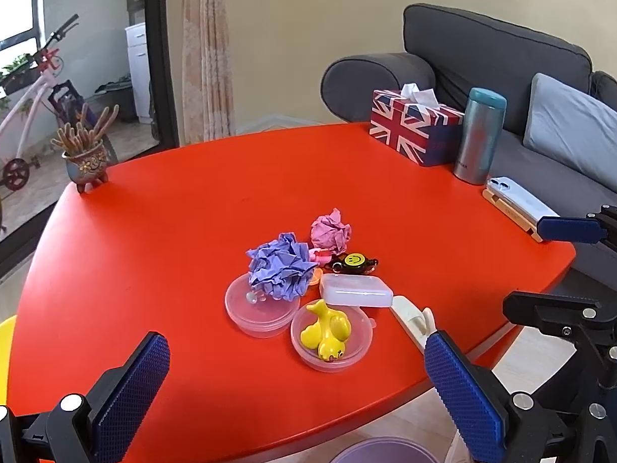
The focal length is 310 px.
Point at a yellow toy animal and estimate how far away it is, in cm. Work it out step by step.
Pixel: (326, 337)
Endpoints: (317, 353), (332, 309)
Apparent span = √((332 − 317)² + (353 − 309)²) = 46 px
Physical span ≈ 3.2 cm
Distance from the camera = focal length × physical span / apparent span = 310 × 3.2 / 46 = 21.6 cm
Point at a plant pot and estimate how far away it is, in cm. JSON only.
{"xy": [86, 167], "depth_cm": 39.1}
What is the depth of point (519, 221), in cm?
36.5
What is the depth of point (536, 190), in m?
0.577
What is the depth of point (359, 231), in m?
0.350
